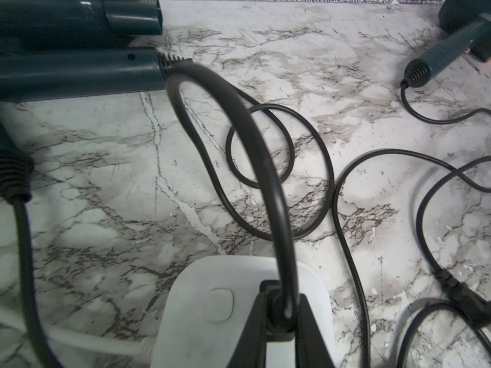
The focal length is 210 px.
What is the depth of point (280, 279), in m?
0.065
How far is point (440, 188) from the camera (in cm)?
21.0
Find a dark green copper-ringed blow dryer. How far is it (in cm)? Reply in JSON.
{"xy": [483, 24], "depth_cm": 28.0}
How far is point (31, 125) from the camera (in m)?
0.161
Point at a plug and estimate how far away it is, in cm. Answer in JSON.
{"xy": [479, 309], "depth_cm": 14.9}
